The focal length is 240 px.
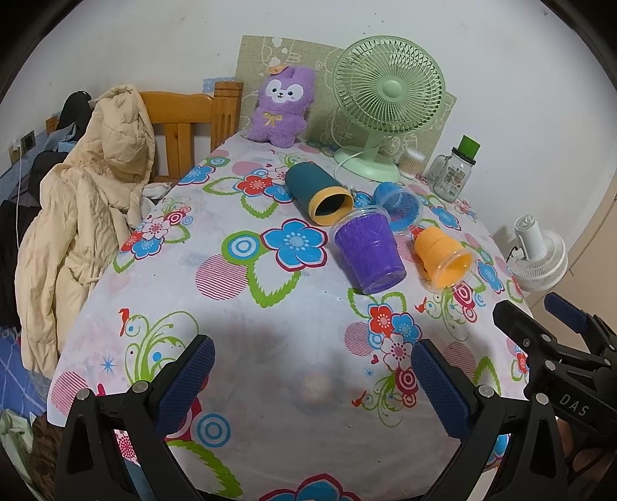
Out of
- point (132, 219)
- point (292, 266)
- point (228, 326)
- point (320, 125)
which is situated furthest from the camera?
point (320, 125)

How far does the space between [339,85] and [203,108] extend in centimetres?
37.6

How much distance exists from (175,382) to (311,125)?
663 millimetres

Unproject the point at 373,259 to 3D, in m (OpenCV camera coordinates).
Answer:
(0.061, -0.009, 0.227)

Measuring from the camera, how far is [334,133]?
22.89 inches

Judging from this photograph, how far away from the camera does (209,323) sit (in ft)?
0.661

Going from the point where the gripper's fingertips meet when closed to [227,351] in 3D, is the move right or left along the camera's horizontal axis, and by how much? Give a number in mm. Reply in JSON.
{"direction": "left", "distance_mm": 72}

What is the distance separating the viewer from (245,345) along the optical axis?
0.196m

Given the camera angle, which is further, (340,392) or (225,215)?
(225,215)

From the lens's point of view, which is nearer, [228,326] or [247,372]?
[247,372]

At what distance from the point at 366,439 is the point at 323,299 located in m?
0.149

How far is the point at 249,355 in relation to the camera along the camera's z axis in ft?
0.629

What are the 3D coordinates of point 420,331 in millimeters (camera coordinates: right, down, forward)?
(126, 72, 247)

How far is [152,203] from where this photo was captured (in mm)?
530

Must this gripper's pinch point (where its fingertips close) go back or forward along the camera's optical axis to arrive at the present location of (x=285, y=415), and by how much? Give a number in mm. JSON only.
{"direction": "forward", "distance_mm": 33}

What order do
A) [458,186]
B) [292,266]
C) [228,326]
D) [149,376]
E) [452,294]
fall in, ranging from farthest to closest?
[458,186]
[452,294]
[292,266]
[228,326]
[149,376]

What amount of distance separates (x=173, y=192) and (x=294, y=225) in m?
0.205

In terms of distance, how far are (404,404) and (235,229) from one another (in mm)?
277

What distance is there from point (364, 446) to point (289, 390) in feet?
0.269

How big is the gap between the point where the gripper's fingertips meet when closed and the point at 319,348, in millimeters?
90

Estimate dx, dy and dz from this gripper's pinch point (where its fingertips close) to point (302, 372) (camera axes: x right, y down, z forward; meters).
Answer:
(-0.007, 0.055, 0.062)

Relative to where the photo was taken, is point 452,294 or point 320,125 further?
point 320,125

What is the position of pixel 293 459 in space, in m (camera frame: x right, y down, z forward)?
(-0.013, 0.147, 0.139)

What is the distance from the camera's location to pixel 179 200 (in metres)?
0.306

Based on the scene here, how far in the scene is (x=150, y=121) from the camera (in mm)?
488

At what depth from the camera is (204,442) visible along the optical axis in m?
0.131

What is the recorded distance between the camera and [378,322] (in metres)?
0.244
